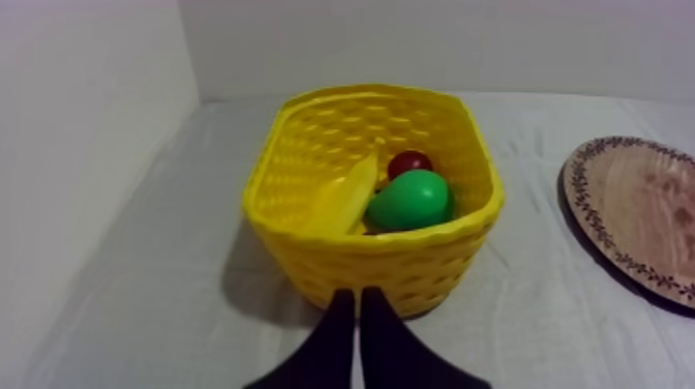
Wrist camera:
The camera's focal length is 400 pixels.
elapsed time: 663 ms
**Distance of the yellow basket at (x=310, y=248) from the lens (inches)?**
9.6 inches.

**whether the spot at pixel (x=539, y=352) is farther from the viewer than the green pear at (x=412, y=200)
Return a boolean.**
False

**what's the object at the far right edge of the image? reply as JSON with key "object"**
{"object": "round plate"}

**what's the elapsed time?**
663 ms

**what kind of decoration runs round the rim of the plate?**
It has a dark leafy vine-like pattern around the rim.

**What's the range from the camera to the spot at pixel (x=523, y=258) (inches)?**
13.4 inches.

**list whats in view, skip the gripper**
basket, banana, green fruit, dark red fruit, round plate

